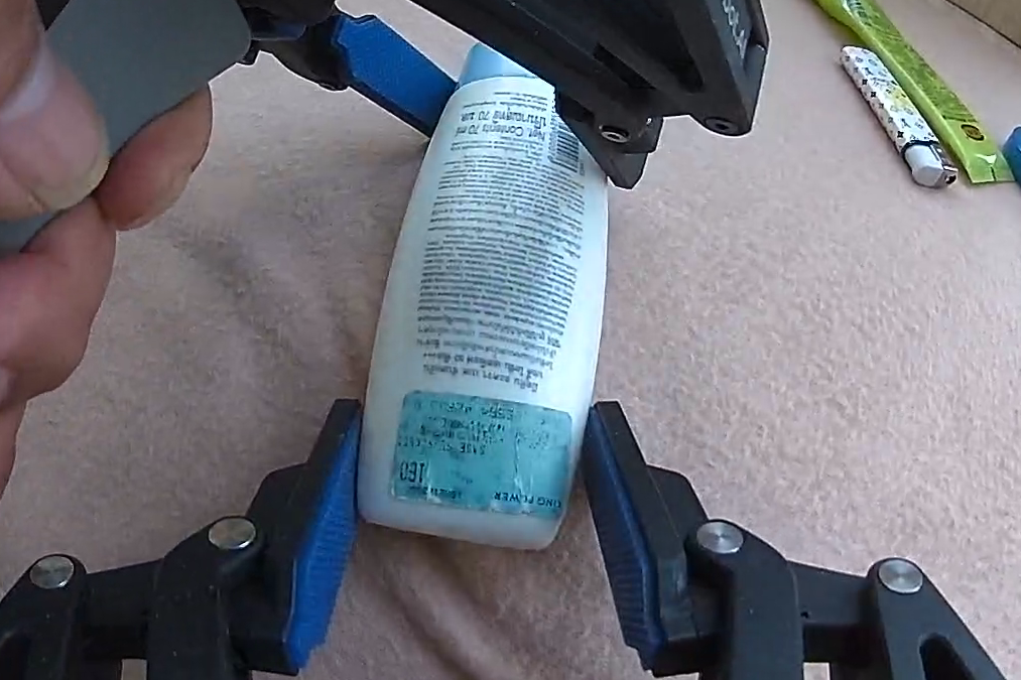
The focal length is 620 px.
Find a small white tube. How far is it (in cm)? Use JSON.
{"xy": [479, 396], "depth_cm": 10.6}
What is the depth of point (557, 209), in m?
0.132
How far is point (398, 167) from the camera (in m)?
0.177
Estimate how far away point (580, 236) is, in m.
0.131
